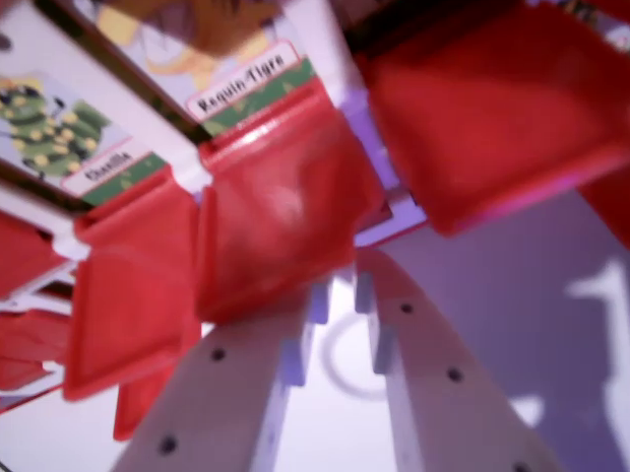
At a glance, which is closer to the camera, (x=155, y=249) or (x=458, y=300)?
(x=155, y=249)

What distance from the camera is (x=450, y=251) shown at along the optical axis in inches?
4.33

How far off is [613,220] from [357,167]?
0.180 feet

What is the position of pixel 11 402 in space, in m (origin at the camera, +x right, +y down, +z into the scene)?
(-0.120, 0.066, 0.140)

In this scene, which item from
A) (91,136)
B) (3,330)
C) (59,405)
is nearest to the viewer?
(91,136)

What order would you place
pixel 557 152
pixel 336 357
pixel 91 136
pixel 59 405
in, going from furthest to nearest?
pixel 59 405 → pixel 336 357 → pixel 91 136 → pixel 557 152

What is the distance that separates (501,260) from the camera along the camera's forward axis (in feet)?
0.359

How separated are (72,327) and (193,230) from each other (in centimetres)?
2.6

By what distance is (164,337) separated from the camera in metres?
0.055

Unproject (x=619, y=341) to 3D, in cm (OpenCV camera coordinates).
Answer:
(9.6, 3.3, 11.2)

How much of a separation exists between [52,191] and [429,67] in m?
0.073

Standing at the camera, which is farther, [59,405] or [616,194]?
[59,405]

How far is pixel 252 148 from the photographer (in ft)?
0.206

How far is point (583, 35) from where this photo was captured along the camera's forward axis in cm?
4.1

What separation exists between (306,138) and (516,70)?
3.2 cm

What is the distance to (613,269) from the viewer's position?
106mm

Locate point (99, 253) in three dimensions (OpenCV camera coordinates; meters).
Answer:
(-0.042, 0.003, 0.069)

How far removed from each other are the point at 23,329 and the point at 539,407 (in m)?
0.161

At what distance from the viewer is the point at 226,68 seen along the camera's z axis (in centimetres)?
5.7

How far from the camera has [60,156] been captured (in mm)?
63

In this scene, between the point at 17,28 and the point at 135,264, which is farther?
the point at 135,264

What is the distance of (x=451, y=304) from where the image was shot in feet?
0.379

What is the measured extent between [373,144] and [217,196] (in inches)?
1.28
